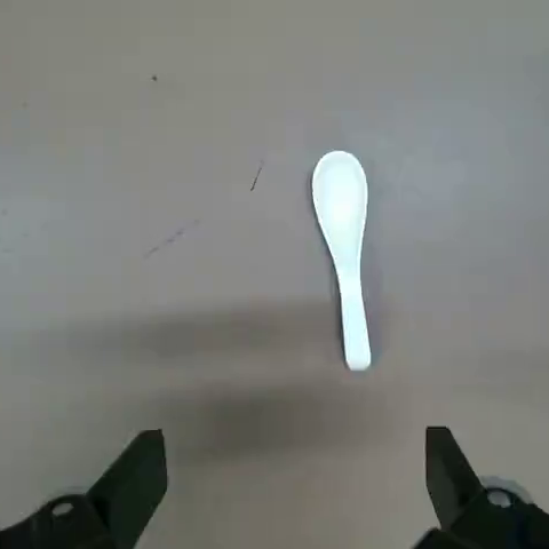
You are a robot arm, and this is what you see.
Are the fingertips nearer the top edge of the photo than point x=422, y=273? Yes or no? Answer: no
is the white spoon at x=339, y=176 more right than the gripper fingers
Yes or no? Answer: yes
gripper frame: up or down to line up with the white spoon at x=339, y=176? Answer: up
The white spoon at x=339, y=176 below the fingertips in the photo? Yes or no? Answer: no
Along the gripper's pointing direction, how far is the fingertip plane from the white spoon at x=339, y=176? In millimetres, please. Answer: 150
